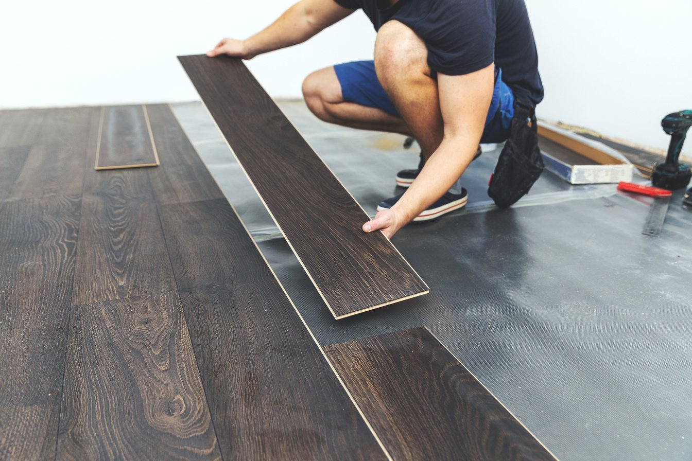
Question: Find the distance between the red handled tool and the camera. A rough figure will do.
Answer: Approx. 2.5m

Question: Depth estimate for the loose plank on floor at (301, 194), please. A rough figure will do.
Answer: Approx. 2.1m

Question: Next: the spot at (444, 286) or the black sneaker at (434, 208), which is closer to the camera?
Answer: The spot at (444, 286)

Question: From this vantage point, how far off is the black tool pouch? A rough figure will do.
Answer: Approx. 2.3m

Question: What's the spatial distance between the black sneaker at (434, 208) and the spot at (444, 286)? A rough figure will do.
Answer: Approx. 0.4m

Question: Tell me if the spot at (211, 66) is nearer to the camera than 4m. Reply YES or NO.
Answer: YES

Question: How far away from the viewer does the spot at (516, 135) sit? A rough figure will do.
Answer: Approx. 2.3m

